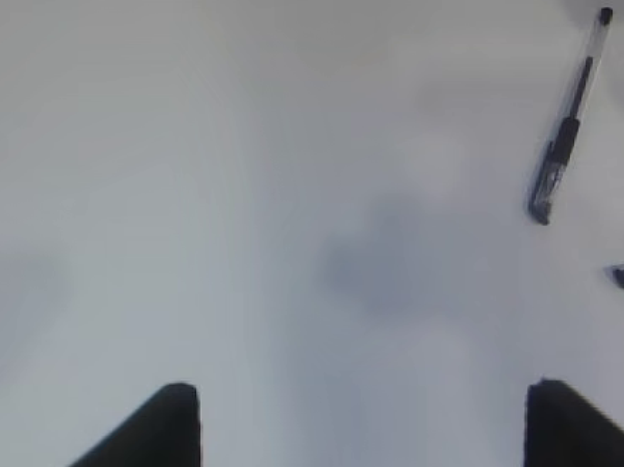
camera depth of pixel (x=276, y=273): 360 mm
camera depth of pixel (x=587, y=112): 412 mm
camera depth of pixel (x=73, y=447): 326 mm
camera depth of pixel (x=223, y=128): 378 mm
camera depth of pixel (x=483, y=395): 357 mm
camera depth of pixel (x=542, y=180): 389 mm
